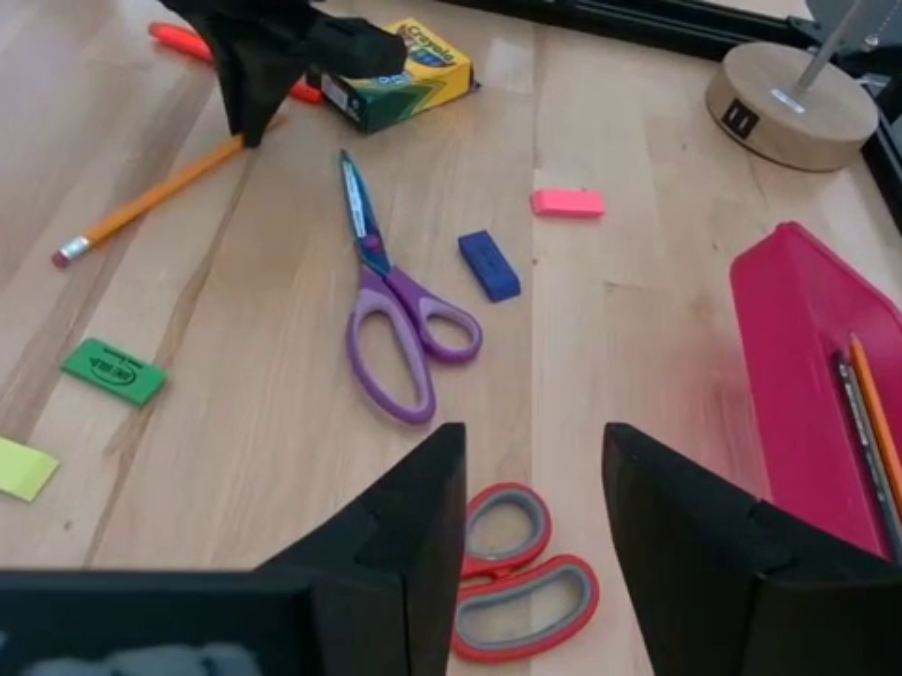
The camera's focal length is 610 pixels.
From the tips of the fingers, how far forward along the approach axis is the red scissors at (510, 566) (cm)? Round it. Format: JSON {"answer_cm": 12}
